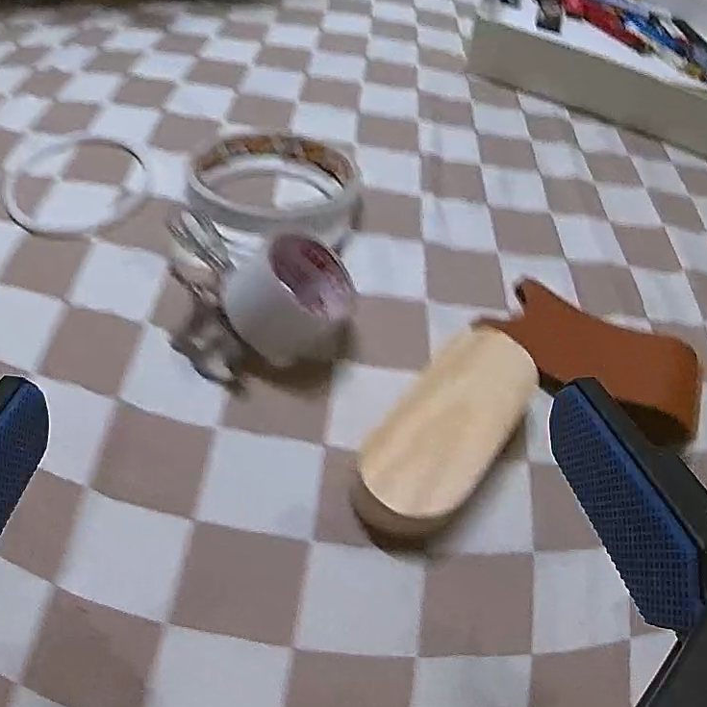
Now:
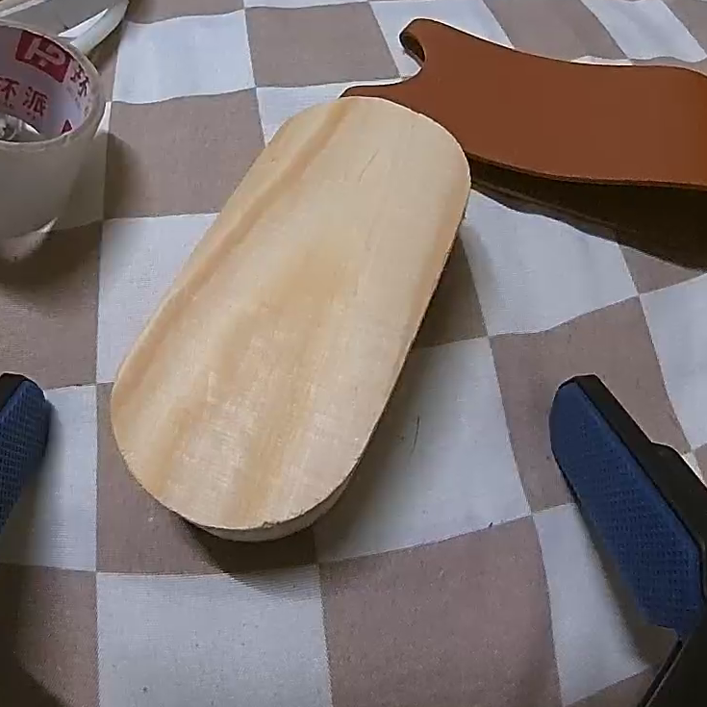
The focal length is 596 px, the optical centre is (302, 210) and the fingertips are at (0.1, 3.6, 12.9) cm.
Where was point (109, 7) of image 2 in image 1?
[342, 218]
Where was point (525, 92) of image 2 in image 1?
[578, 338]
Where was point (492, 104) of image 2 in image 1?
[557, 341]
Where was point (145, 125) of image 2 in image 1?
[361, 308]
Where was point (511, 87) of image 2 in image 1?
[570, 334]
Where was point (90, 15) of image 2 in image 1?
[332, 224]
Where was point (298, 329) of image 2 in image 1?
[449, 435]
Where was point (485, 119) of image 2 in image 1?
[551, 348]
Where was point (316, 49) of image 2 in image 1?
[463, 282]
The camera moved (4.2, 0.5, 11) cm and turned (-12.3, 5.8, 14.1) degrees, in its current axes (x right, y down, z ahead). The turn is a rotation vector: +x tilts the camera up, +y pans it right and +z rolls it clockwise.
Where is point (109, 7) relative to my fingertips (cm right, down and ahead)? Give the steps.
In image 1: (342, 218)
Lens distortion: too large to triangulate
Estimated depth ≈ 16.7 cm
Right of the camera ≈ -5.9 cm
Down from the camera ≈ -6.2 cm
Offset = (right, down, depth) - fingertips = (-5.9, -6.2, 16.7) - (0.1, 3.6, 12.9) = (-6.0, -9.8, 3.8) cm
Is that point where the fingertips would close? no
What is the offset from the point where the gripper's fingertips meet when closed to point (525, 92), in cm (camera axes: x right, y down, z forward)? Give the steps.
In image 1: (578, 338)
Lens distortion: too large to triangulate
Estimated depth ≈ 13.9 cm
Right of the camera ≈ 5.6 cm
Down from the camera ≈ -2.9 cm
Offset = (right, down, depth) - fingertips = (5.6, -2.9, 13.9) - (0.1, 3.6, 12.9) = (5.5, -6.5, 1.0) cm
Is that point where the fingertips would close? no
